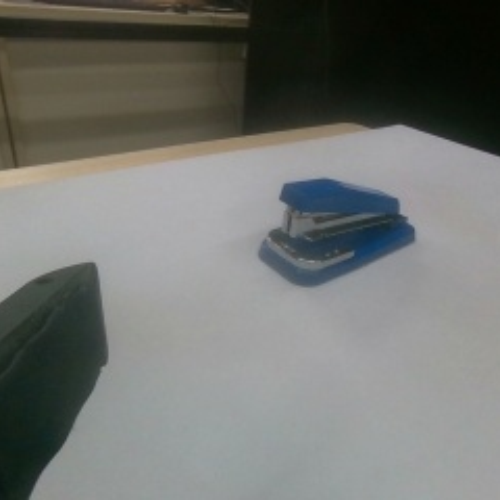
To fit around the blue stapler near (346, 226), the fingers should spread 7.0 cm.
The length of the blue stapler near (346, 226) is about 10.8 cm.
